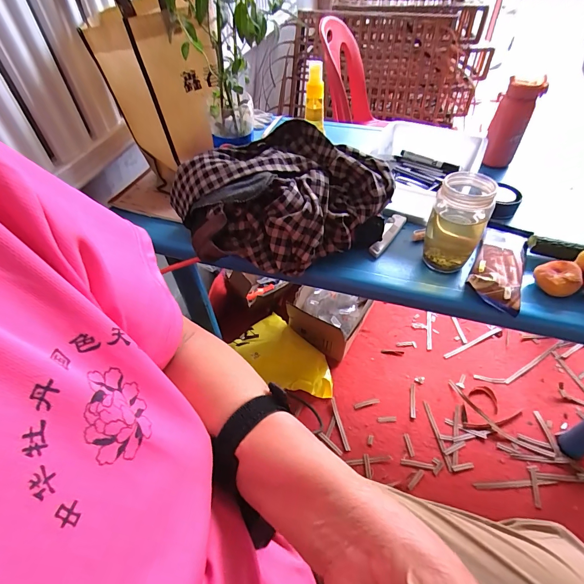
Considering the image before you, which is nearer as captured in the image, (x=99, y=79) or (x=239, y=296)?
(x=99, y=79)

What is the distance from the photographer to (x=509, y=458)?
31.86 inches

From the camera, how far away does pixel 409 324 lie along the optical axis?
1056mm

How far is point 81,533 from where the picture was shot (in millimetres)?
153

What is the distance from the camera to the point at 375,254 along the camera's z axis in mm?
564

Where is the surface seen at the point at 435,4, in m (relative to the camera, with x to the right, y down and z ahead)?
(0.469, -0.942, 1.146)

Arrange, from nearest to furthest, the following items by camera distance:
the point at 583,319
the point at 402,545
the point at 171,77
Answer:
the point at 402,545 < the point at 583,319 < the point at 171,77

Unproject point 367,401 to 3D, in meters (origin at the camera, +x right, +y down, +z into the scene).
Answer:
(0.195, 0.282, 0.896)

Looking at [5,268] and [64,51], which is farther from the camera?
[64,51]

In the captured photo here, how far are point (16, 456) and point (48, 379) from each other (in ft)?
0.10

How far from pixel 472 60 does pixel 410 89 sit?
0.961 ft

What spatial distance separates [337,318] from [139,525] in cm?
84.2

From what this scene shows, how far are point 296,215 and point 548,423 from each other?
85.6cm

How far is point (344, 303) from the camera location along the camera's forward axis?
1018 mm

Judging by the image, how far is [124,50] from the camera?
510 millimetres

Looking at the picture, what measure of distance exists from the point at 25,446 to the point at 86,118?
2.074ft

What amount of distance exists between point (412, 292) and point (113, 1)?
67.3cm

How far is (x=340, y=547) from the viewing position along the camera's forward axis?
0.20 meters

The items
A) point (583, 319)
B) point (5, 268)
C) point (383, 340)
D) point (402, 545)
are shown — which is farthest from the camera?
point (383, 340)

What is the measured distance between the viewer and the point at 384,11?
106.3 centimetres

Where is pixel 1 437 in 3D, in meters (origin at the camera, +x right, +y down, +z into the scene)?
(-0.114, 0.057, 0.137)

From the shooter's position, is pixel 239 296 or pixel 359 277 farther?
pixel 239 296

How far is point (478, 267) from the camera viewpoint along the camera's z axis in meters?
0.53
